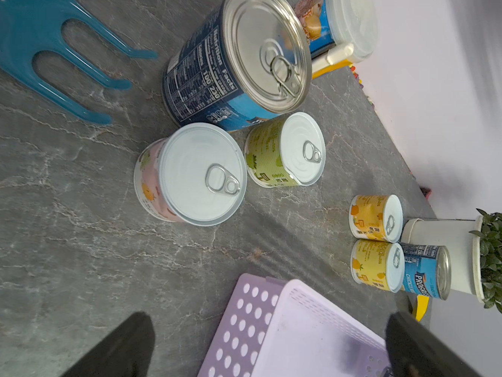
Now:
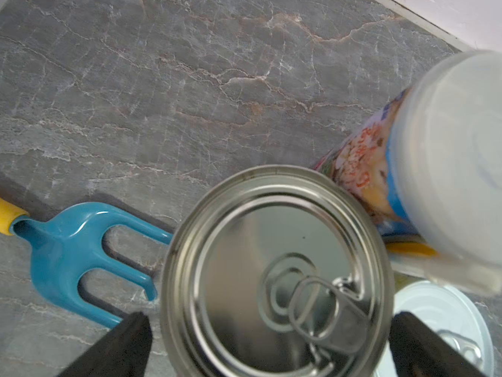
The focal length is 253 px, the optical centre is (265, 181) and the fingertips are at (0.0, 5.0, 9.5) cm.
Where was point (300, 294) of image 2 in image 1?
[276, 63]
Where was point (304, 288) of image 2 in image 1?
[277, 61]
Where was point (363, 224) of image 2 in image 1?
[303, 38]
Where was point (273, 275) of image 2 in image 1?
[265, 48]
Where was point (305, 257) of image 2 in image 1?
[278, 45]
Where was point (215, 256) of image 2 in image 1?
[241, 22]
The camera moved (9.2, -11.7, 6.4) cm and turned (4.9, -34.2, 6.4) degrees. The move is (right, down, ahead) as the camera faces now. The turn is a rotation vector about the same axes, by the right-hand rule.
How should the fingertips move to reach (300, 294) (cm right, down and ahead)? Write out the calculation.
Match in image 1: (276, 63)
Lens distortion: small, but non-square pixels can throw off triangulation
Depth by eye ≈ 9.7 cm
Right of the camera ≈ 1.4 cm
Down from the camera ≈ 4.0 cm
Offset = (right, down, depth) - fingertips = (1.4, 4.0, 9.7) - (0.0, 5.0, 9.5) = (1.4, -1.0, 0.2) cm
Between the fingers? maybe
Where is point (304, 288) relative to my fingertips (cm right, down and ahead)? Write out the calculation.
Match in image 1: (277, 61)
Lens distortion: small, but non-square pixels can throw off triangulation
Depth by eye ≈ 9.7 cm
Right of the camera ≈ 1.5 cm
Down from the camera ≈ 3.8 cm
Offset = (right, down, depth) - fingertips = (1.5, 3.8, 9.7) - (0.0, 5.0, 9.5) = (1.5, -1.2, 0.2) cm
Between the fingers? maybe
